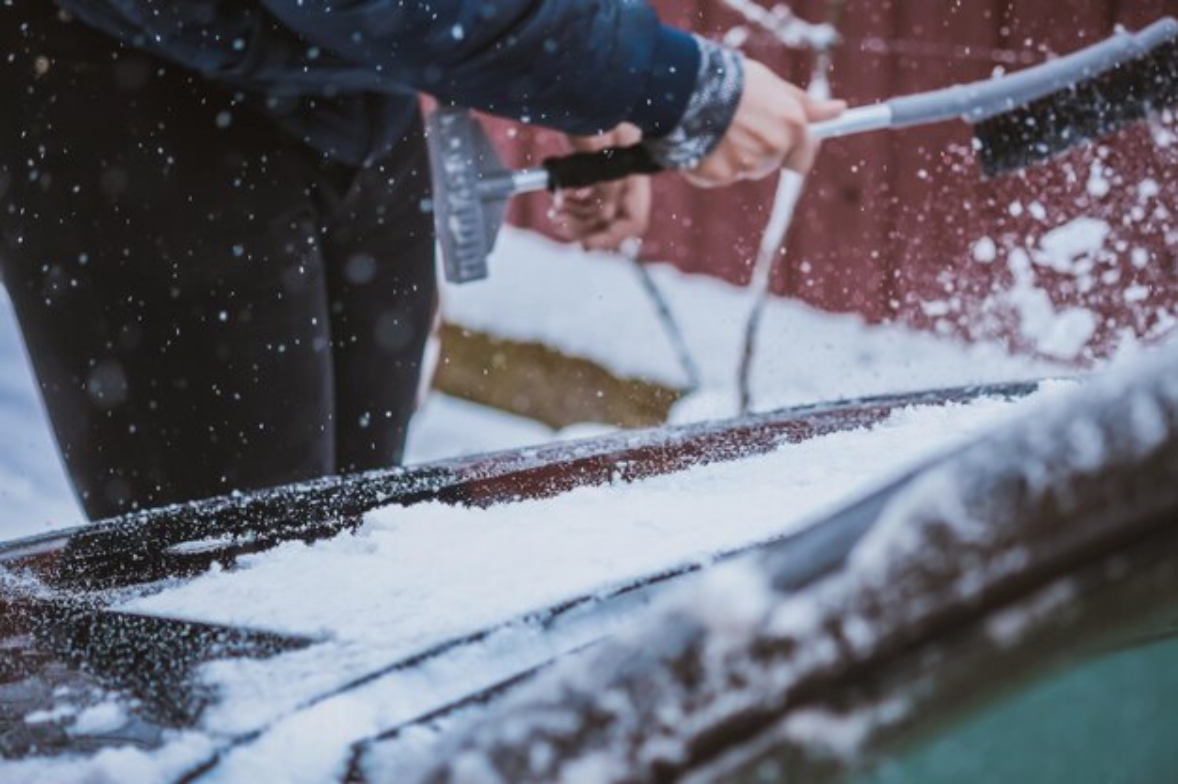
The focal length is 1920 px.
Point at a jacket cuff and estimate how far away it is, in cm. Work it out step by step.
Pixel: (702, 109)
Opposite edges: (670, 168), (734, 51)
Span in the image = sqrt((734 - 670)**2 + (168 - 51)**2) = 133 px
Physical span ~ 12.0 cm
Distance = focal length * physical span / span in the image = 1920 * 12.0 / 133 = 173.2 cm
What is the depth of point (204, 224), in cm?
162.5
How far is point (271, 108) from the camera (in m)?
1.640
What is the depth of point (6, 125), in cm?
162.7
